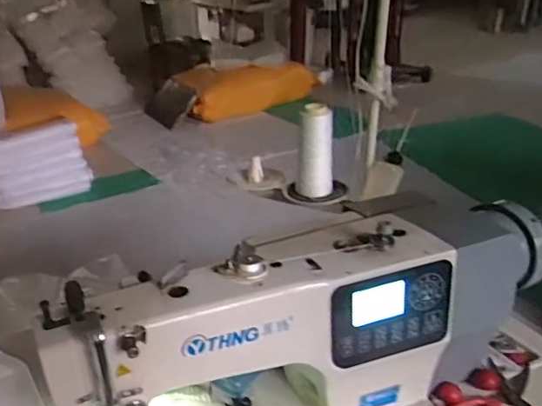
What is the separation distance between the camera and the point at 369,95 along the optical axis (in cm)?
96.3

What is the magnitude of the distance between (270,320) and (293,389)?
20.2 cm

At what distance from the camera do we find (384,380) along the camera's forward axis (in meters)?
0.709

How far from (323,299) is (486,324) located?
37.3 centimetres

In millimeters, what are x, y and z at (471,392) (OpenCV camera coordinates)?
(258, 254, 755)

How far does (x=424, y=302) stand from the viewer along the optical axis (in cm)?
63.3

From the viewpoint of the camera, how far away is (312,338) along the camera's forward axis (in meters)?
0.587

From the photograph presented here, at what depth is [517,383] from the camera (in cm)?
75.8

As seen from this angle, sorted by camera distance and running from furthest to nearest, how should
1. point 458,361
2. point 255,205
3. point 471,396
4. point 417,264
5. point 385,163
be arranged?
point 255,205, point 385,163, point 458,361, point 471,396, point 417,264

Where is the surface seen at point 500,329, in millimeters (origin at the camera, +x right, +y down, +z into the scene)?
(317, 184, 828)

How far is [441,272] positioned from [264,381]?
0.269 meters

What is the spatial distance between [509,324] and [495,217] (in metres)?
0.180

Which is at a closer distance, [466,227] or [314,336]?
[314,336]

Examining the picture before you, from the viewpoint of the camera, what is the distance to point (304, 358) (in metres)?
0.594

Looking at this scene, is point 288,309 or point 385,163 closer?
point 288,309

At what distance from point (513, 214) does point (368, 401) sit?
0.294m

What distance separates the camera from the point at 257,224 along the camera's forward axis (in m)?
1.996

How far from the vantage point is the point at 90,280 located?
1.867 meters

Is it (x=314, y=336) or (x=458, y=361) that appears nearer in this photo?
(x=314, y=336)

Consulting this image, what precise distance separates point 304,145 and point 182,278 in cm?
55.5

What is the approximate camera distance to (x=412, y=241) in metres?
0.623

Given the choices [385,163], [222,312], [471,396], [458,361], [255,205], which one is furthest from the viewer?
[255,205]

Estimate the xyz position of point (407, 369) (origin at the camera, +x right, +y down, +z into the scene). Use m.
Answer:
(0.166, 0.213, 0.702)
